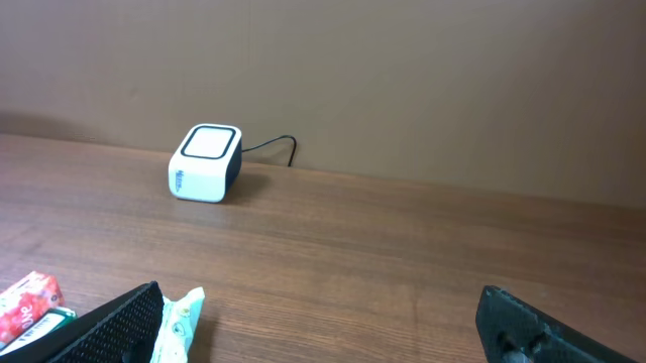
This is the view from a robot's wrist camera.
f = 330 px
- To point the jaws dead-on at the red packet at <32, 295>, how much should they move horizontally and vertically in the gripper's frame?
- 22.7 cm left / 11.8 cm down.
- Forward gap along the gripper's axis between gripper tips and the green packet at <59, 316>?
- 11.8 cm.
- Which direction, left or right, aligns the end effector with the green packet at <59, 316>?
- Left.
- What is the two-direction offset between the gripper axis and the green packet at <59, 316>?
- 21.0 cm left / 13.5 cm down.
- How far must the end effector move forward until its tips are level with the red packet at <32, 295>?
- 12.2 cm.
